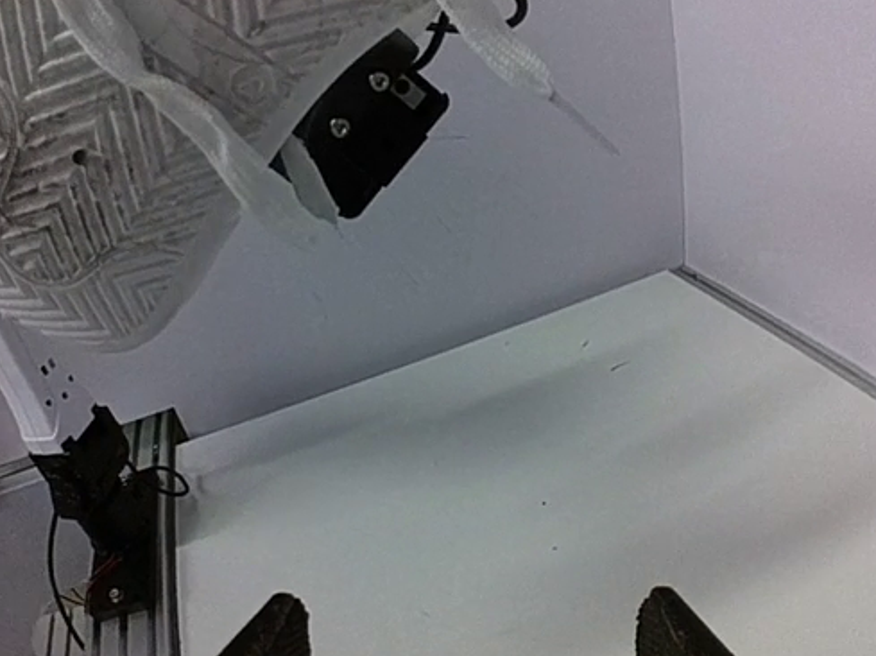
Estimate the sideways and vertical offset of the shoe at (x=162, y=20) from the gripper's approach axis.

56 millimeters to the left; 92 millimeters up

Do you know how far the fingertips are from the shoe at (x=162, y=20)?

116 millimeters

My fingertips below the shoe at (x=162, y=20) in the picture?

yes

